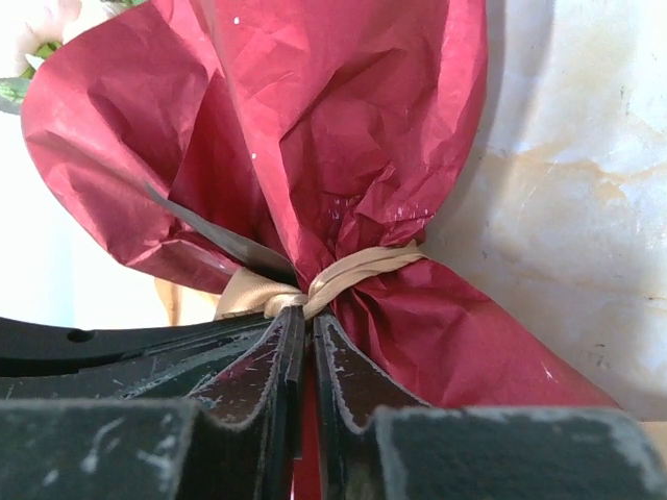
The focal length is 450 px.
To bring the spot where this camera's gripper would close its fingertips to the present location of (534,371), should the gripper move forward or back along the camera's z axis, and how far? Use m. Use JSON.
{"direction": "back", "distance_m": 0.021}

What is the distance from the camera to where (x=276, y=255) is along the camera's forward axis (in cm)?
16.8

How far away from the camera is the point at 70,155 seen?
0.666 ft

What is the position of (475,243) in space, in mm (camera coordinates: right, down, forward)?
(56, -3, 179)

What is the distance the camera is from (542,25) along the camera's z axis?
0.16 m

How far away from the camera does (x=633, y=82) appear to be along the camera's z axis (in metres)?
0.14

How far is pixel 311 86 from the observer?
0.401 ft

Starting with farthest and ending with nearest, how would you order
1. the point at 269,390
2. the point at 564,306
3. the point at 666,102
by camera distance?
the point at 564,306 → the point at 666,102 → the point at 269,390

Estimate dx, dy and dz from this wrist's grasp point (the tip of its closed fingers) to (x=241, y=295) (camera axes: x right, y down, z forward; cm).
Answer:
(-2.7, -0.4, 2.5)

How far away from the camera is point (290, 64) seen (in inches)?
4.73

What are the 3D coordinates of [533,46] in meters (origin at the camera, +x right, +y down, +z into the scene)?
(0.069, -0.071, 0.158)

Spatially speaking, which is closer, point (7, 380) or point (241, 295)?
point (7, 380)

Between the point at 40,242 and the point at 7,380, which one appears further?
the point at 40,242

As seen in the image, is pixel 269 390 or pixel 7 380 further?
pixel 7 380

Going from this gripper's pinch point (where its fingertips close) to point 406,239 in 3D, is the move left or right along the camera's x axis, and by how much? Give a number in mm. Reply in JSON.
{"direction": "right", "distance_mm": 33}

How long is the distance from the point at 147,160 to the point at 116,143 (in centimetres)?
1.5

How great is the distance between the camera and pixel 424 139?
145 millimetres

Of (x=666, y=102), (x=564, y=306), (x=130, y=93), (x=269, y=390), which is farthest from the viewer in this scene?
(x=130, y=93)

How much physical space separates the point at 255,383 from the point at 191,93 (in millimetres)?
158

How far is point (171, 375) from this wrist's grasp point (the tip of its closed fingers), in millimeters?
51

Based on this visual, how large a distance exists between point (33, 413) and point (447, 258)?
0.17 metres

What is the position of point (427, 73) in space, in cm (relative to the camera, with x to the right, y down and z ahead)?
(2.9, -5.5, 14.0)

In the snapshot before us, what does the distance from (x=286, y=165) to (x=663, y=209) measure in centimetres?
11.2

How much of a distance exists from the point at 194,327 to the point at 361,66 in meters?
0.11

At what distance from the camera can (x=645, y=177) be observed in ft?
0.45

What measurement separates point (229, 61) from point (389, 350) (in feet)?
0.31

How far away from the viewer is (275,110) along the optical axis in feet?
0.40
